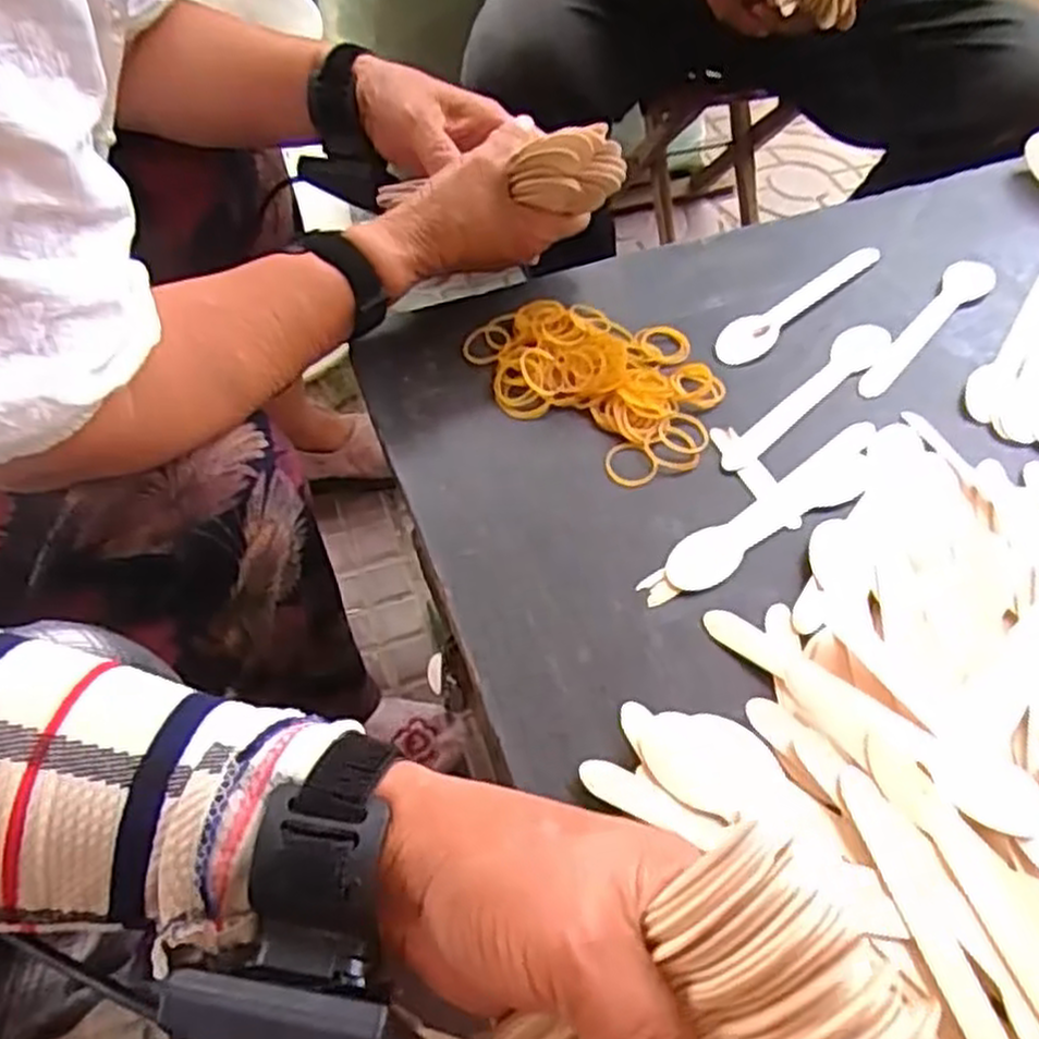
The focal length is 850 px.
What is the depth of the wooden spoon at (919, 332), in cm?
52.7
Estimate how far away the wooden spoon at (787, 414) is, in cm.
49.2
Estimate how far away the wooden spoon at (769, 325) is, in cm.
53.8
